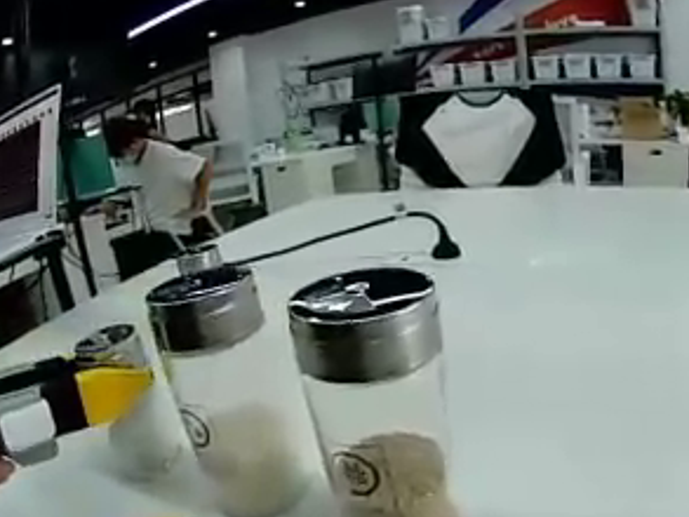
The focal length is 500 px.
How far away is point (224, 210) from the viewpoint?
3.939 m

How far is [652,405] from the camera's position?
0.252 metres

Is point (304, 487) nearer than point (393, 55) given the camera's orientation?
Yes

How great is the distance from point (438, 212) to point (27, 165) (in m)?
0.784

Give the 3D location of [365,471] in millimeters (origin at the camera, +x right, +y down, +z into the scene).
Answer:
(6, 77, 168)

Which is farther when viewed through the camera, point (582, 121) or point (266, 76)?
point (266, 76)

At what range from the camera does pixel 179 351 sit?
206 millimetres

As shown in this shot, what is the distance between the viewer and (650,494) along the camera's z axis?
0.185 meters

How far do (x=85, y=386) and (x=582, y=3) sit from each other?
560.0cm

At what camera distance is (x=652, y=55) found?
394.7 centimetres

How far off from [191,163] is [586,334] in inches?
93.14

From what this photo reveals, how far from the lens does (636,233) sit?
0.621 metres

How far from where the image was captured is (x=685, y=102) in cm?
244.4

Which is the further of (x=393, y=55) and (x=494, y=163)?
(x=393, y=55)

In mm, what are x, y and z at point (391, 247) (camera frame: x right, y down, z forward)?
(67, -15, 710)

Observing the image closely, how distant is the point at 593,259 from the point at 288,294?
1.197ft

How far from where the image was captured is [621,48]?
4133 millimetres

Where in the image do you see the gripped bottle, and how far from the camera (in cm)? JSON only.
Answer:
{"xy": [139, 426], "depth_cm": 27.2}
